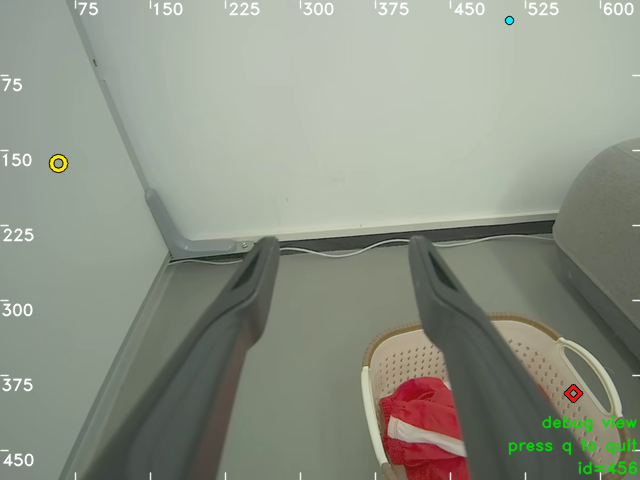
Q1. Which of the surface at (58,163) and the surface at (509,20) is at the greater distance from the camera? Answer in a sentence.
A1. Looking at the surface at (58,163) and the surface at (509,20), the one further back is the surface at (509,20).

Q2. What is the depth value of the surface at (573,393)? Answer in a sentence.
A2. The distance between the lens and the surface at (573,393) is 38.6 centimetres.

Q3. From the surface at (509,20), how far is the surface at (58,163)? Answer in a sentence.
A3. Measured point to point, the surface at (509,20) and the surface at (58,163) are 72.0 centimetres apart.

